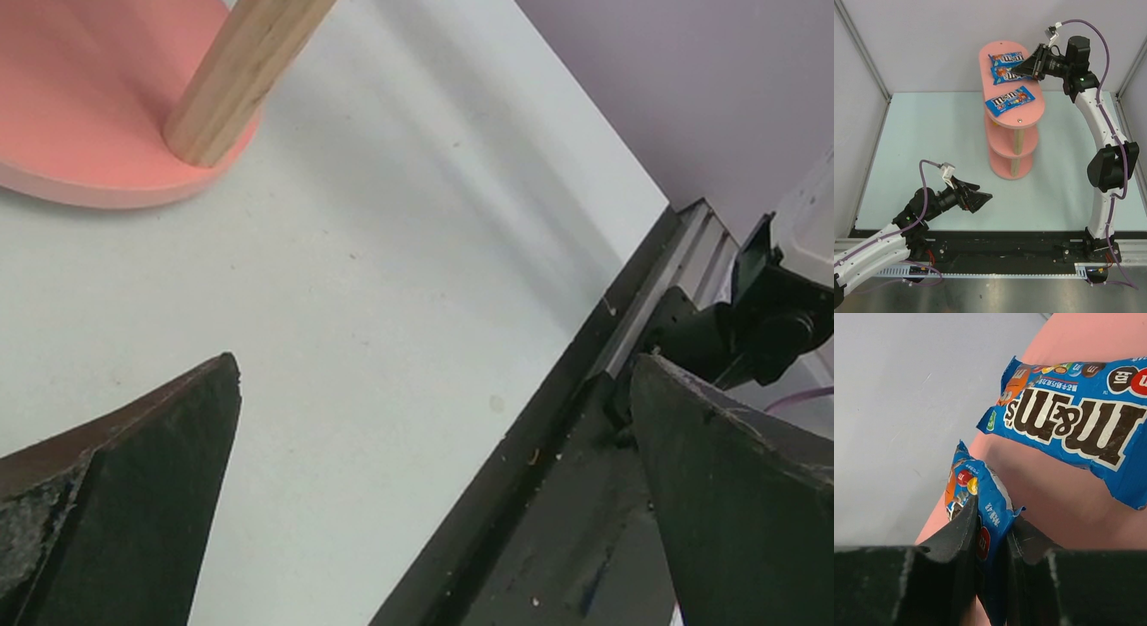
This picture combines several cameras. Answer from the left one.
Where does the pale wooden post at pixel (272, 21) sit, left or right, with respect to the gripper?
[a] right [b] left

[b] left

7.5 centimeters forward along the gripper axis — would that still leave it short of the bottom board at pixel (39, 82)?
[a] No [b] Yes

[b] Yes

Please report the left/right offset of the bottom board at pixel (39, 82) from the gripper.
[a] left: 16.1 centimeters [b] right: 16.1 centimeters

[a] left: 16.1 centimeters

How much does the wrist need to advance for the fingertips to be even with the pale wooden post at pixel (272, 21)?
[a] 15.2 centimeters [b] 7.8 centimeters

[a] 15.2 centimeters

